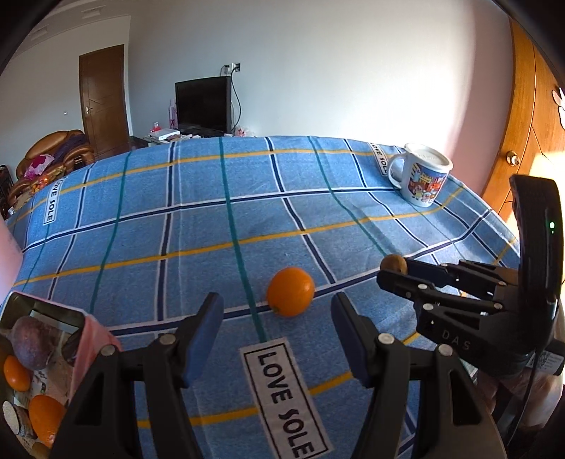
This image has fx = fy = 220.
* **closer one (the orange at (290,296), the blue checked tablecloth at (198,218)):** The orange
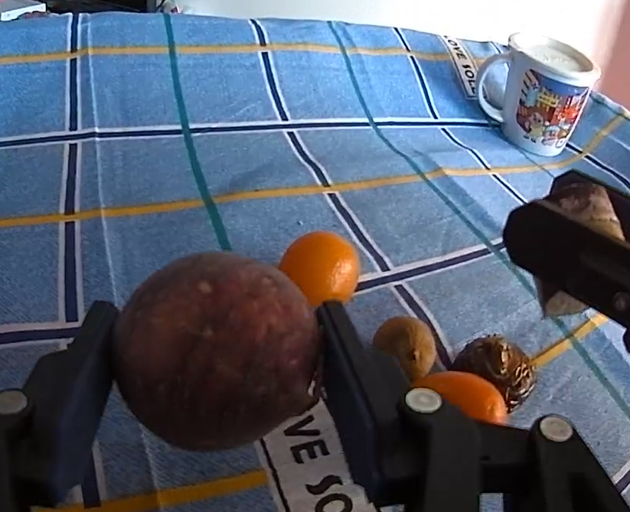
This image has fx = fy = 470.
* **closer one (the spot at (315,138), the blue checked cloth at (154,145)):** The blue checked cloth at (154,145)
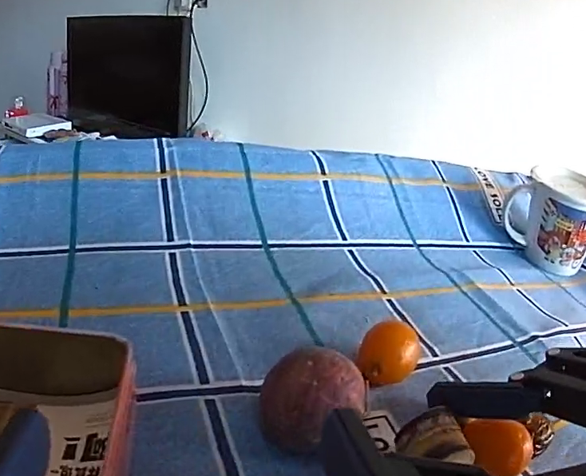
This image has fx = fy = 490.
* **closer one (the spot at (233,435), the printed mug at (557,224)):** The spot at (233,435)
